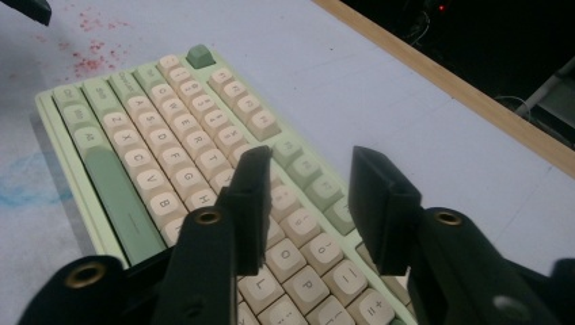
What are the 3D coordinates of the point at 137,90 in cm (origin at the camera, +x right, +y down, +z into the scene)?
(-11.0, -5.3, 21.6)

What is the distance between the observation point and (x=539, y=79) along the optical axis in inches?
50.24

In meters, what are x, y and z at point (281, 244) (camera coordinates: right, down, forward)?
(-0.003, 0.044, 0.158)

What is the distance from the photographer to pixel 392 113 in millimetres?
308

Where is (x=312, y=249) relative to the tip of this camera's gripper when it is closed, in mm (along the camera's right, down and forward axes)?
(5, 40, 44)

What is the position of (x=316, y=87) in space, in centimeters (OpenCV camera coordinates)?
(3.1, -8.0, 31.2)

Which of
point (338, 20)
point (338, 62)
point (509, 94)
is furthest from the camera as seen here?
point (509, 94)

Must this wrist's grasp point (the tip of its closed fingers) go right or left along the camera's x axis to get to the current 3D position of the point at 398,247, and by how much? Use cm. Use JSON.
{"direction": "right", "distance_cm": 2.1}

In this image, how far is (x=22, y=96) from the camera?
23.1 centimetres

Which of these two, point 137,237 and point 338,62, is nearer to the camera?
point 137,237

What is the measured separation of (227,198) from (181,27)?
1.075 feet

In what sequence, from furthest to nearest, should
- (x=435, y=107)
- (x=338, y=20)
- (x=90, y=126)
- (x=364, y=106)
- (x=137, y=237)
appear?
(x=338, y=20), (x=435, y=107), (x=364, y=106), (x=90, y=126), (x=137, y=237)

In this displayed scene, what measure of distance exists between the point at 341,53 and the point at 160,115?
24.6 cm

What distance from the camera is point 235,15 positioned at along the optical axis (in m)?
0.381

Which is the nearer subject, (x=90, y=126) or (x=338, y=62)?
(x=90, y=126)

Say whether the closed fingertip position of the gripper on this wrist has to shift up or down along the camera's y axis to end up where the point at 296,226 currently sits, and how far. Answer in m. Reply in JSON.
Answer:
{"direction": "down", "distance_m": 0.029}

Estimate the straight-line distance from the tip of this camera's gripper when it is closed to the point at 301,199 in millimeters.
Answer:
69

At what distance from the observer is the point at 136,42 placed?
0.304 m

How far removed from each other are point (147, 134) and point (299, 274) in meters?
0.132

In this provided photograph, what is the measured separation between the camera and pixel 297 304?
5.64 inches

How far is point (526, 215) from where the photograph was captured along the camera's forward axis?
0.249m

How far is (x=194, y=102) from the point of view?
0.213 meters

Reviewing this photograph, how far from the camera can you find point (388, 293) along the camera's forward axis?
15.2 cm

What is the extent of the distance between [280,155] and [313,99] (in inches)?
4.86

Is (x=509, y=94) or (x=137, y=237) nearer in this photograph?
(x=137, y=237)

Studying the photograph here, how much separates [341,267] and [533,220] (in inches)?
8.06

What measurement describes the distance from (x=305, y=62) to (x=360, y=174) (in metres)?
0.273
